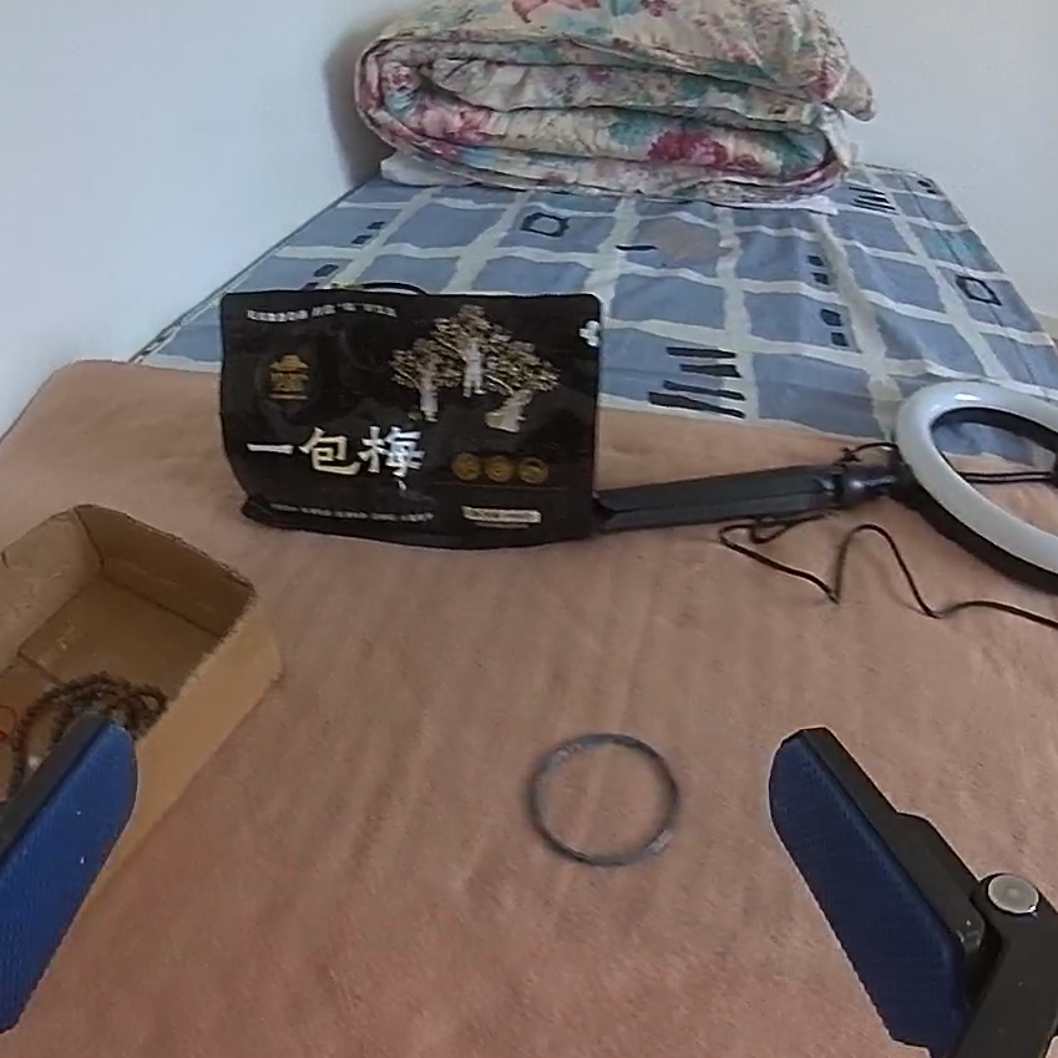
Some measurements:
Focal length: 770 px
1. Is the black snack bag located at (409, 418) narrow enough to fit in a gripper that opens to 15 inches?
a: Yes
b: No
a: Yes
2. Which way does the black snack bag located at (409, 418) have to go in the picture to reach the cardboard box located at (97, 592)? Up or down?
a: down
b: up
a: down
3. Identify the direction, left or right, in which the cardboard box located at (97, 592) must move to be horizontally centred in the picture.
a: right
b: left
a: right
4. Is the cardboard box located at (97, 592) positioned on the right or on the left of the black snack bag located at (409, 418), as seen in the image?
a: left
b: right
a: left
